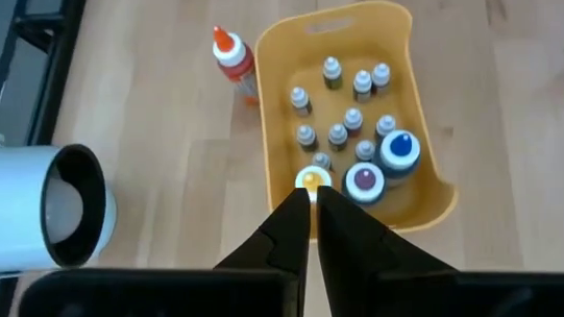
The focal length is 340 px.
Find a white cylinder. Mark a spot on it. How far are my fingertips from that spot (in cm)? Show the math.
Where the fingertips would meet: pixel (313, 204), depth ≈ 11.0 cm
White cylinder: pixel (0, 178), depth ≈ 24.8 cm
Ahead = object depth - fingertip depth = 24.8 - 11.0 = 13.8 cm
Right of the fingertips ≈ -22.0 cm
Down from the fingertips ≈ 0.6 cm
Distance = √(ahead² + right² + down²) = √(13.8² + (-22.0)² + 0.6²) = 26.0 cm
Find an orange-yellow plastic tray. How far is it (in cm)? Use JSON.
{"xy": [359, 32], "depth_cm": 33.4}
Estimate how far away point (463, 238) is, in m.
0.308
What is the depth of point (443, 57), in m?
0.361
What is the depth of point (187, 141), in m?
0.389
